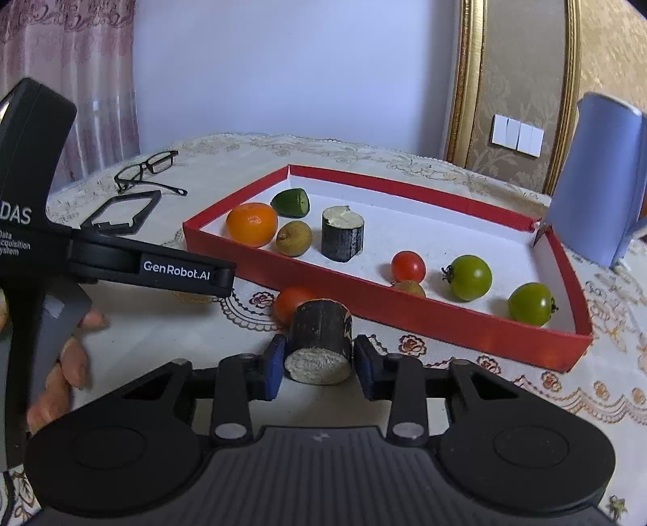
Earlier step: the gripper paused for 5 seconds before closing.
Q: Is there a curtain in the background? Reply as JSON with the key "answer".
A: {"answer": "yes"}
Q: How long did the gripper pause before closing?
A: 5 seconds
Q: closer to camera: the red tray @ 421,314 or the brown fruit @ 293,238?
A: red tray
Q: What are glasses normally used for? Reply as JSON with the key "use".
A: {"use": "helping a person see more clearly"}
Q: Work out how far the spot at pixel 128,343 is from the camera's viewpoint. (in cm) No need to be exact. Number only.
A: 16
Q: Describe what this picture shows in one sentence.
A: A black gripper holds a dark-skinned cylindrical piece of produce in front of a shallow red-sided box of small fruits and vegetables on a table with a patterned cloth.
